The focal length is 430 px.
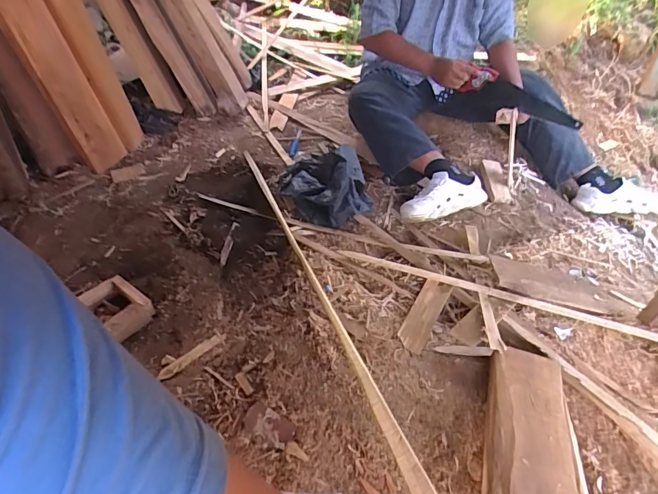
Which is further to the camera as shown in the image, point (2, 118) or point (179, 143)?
point (179, 143)

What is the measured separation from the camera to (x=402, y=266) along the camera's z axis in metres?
1.011

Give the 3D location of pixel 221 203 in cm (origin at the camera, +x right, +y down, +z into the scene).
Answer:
(-30.4, -12.2, 121.9)

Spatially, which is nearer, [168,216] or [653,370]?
[653,370]

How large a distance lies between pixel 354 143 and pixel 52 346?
4.801ft

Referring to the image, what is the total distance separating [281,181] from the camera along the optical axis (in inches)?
51.47

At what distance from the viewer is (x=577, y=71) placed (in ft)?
6.039

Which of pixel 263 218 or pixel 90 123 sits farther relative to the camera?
pixel 90 123

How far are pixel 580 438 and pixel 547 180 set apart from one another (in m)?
0.958

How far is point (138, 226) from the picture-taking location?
3.734ft

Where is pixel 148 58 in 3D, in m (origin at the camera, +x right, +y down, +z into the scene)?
(-0.705, -0.735, 1.680)

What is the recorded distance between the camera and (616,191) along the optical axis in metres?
1.344

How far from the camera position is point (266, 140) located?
1.550 meters

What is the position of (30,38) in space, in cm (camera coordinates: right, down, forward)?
(-82.6, -57.6, 118.7)

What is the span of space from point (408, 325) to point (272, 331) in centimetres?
28.7

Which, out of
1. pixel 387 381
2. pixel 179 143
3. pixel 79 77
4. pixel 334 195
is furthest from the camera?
pixel 179 143

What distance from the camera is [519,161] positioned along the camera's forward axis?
1445mm

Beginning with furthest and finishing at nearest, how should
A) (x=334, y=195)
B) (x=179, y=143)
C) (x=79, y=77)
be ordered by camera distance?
1. (x=179, y=143)
2. (x=79, y=77)
3. (x=334, y=195)

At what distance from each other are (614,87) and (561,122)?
80.0cm

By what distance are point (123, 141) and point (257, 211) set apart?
23.56 inches

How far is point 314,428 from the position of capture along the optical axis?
2.430 ft

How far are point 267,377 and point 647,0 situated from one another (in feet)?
7.965

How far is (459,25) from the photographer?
1.349 metres
